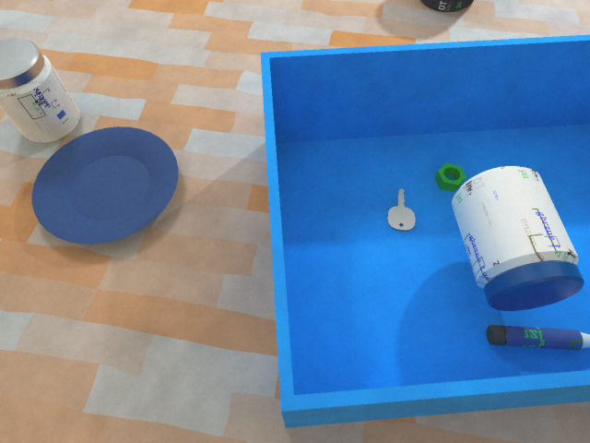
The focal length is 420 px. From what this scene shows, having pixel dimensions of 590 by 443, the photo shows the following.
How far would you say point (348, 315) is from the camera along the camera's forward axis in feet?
1.25

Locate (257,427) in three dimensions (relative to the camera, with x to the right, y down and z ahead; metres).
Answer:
(-0.030, 0.165, 0.339)

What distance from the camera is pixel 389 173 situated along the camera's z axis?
46.1cm

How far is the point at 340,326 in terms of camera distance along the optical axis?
1.238ft

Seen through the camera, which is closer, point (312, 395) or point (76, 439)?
point (312, 395)

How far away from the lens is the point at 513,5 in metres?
0.61

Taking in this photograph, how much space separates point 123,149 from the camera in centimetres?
47.3

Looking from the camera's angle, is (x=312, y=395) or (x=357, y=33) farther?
(x=357, y=33)

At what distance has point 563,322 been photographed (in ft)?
1.24

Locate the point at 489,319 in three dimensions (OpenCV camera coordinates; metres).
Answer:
(0.174, 0.088, 0.380)

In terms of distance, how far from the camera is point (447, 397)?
24.0cm

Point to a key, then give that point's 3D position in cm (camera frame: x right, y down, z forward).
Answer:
(401, 215), at (10.8, -0.6, 43.1)

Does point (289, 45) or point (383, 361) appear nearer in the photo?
point (383, 361)

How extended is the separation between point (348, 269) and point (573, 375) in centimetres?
19.8

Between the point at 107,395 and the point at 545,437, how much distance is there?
35.6 centimetres

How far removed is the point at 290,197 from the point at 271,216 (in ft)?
0.49

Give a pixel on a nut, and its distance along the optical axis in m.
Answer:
(451, 172), 0.455 m

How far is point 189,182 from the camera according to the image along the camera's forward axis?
45.9cm

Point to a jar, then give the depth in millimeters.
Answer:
(34, 92), 428 millimeters

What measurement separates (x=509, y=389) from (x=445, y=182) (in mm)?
243
